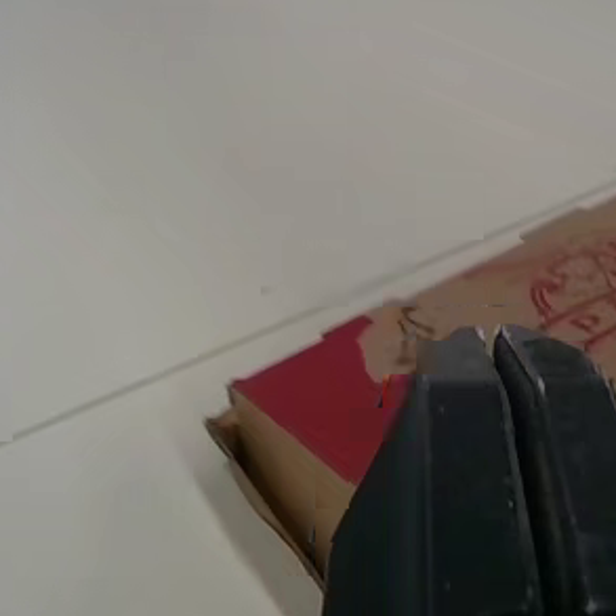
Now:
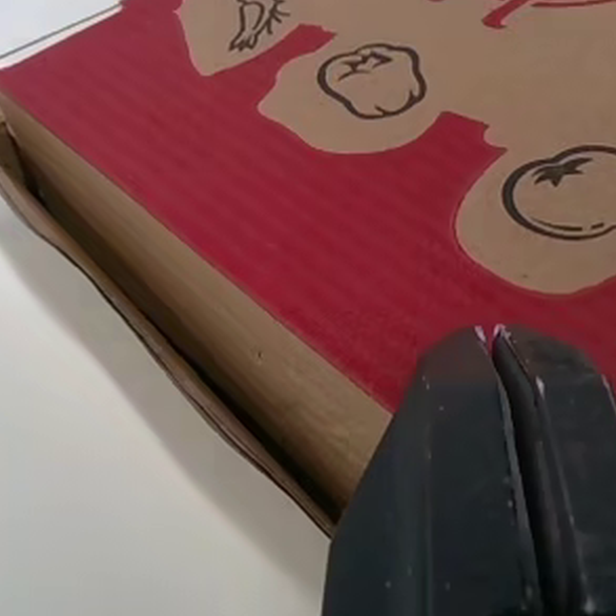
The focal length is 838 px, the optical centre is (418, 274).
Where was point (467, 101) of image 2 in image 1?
hidden
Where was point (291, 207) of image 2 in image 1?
hidden
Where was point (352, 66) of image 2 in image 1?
hidden
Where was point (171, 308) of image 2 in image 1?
hidden
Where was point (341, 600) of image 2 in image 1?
on the gripper
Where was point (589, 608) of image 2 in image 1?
on the gripper
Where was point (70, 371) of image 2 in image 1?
[255, 602]
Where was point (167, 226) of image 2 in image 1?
hidden
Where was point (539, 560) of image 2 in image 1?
on the gripper
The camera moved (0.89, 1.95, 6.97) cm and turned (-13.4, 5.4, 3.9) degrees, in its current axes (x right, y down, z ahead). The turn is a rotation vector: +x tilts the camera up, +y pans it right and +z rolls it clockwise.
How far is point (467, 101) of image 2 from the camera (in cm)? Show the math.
In image 1: hidden, so can't triangulate
Depth by eye ≈ 14.3 cm
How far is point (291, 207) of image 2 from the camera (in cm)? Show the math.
In image 1: hidden, so can't triangulate
Depth by eye ≈ 13.1 cm
